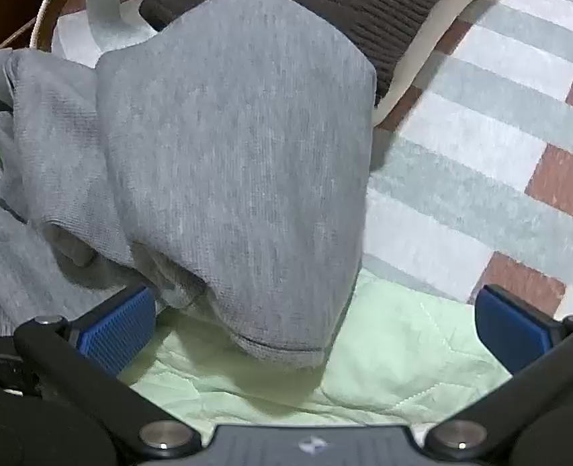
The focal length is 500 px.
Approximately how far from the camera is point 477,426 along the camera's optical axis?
0.063 metres

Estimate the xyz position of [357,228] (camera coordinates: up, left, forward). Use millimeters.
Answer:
(3, -47, 331)

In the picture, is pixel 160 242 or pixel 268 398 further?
pixel 268 398

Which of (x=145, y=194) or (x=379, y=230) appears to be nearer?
(x=145, y=194)

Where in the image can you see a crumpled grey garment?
[204,167]

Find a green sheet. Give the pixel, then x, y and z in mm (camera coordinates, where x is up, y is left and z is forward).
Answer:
(406, 335), at (-70, -79, 325)

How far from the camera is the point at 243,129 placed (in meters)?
0.305

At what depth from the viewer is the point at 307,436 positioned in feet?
0.211

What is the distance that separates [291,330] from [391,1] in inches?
11.18

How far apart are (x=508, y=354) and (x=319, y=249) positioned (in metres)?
0.186

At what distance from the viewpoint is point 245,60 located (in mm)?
325

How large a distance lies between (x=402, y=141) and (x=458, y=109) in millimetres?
72

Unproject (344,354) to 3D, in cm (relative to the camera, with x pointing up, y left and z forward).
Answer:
(-8.2, -3.8, 32.8)

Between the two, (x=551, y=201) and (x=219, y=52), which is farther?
(x=551, y=201)

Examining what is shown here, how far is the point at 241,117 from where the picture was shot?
0.308 meters

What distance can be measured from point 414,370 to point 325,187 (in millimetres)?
133

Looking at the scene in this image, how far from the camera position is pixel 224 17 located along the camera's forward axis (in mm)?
339

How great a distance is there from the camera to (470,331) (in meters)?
0.318

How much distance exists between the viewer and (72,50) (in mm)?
547
